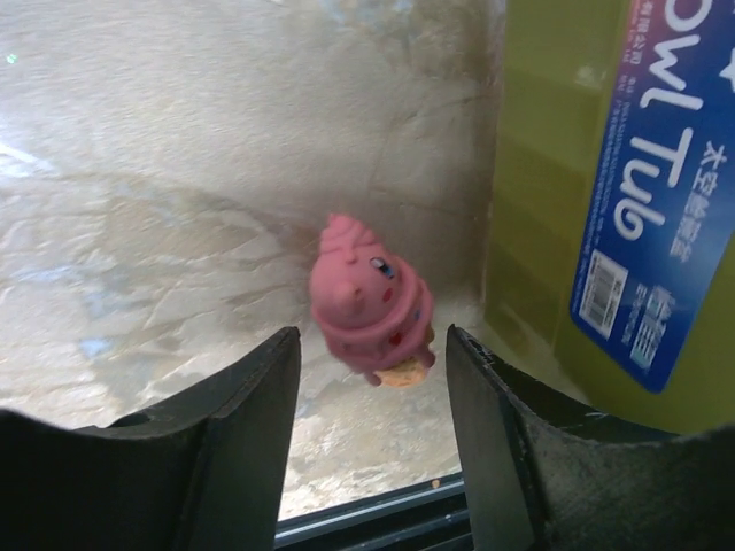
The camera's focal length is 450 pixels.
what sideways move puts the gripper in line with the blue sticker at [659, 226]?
right 5.1 cm

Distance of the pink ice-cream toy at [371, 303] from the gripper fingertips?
approx. 2.7 cm

